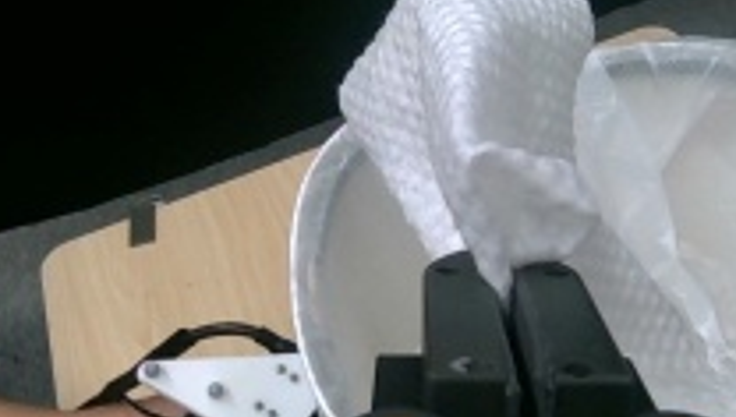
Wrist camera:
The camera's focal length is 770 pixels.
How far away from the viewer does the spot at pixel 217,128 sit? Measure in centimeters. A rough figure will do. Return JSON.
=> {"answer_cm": 141}
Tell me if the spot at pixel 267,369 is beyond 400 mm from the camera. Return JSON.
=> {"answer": false}
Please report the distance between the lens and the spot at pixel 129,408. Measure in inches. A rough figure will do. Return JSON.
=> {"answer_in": 17}
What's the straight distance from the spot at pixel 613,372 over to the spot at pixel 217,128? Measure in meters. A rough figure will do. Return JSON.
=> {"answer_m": 1.38}
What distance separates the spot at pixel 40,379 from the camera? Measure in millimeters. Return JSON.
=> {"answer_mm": 1398}
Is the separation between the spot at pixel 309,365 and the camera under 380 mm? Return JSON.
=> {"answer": true}
